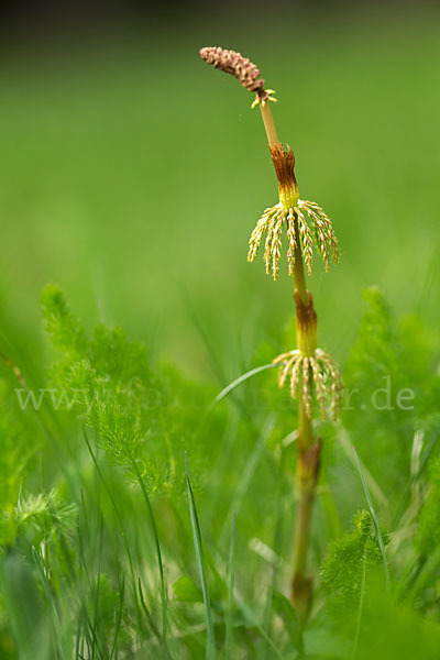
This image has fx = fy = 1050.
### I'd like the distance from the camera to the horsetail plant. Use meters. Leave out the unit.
0.342

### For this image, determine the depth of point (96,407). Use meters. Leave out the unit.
0.339

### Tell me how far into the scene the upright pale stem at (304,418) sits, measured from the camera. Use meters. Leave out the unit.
0.351

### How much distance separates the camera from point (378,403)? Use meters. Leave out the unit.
0.413

